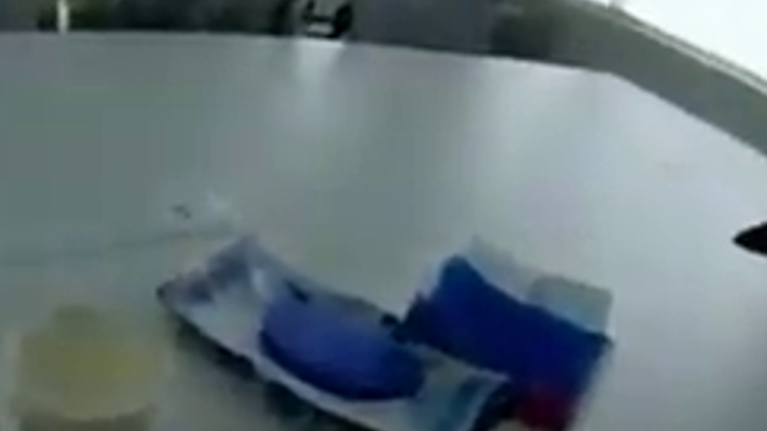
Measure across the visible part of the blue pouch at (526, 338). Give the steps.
Physical size ≈ 13.7 cm
Edge pixels: (421, 286), (594, 373)
Size in the image = √((594 - 421)² + (373 - 286)²) = 194 px
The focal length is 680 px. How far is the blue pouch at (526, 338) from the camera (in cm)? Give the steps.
Distance from the camera = focal length × physical size / size in the image = 680 × 13.7 / 194 = 48.0 cm
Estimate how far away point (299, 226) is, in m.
0.569
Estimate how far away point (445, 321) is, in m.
0.463
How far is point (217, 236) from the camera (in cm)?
52.7
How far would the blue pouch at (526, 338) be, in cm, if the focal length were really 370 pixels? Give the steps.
Distance from the camera = focal length × physical size / size in the image = 370 × 13.7 / 194 = 26.1 cm
